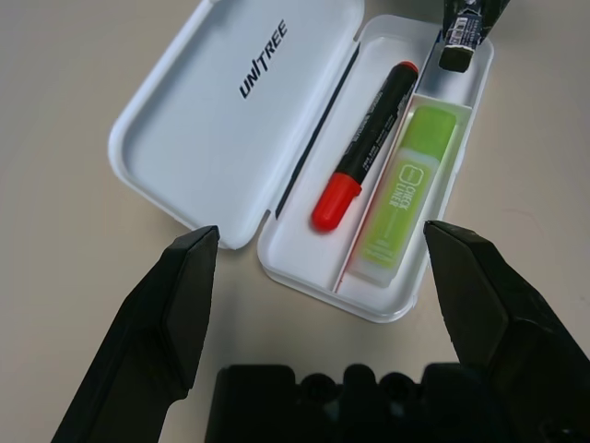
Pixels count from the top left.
Measured from the camera, the spot at pixel [259, 291] is 195 mm away.
The range from the camera to the spot at pixel [268, 239] is 202 mm.
From the camera, the spot at pixel [11, 25] is more distant than the spot at pixel [253, 389] by 247 mm.
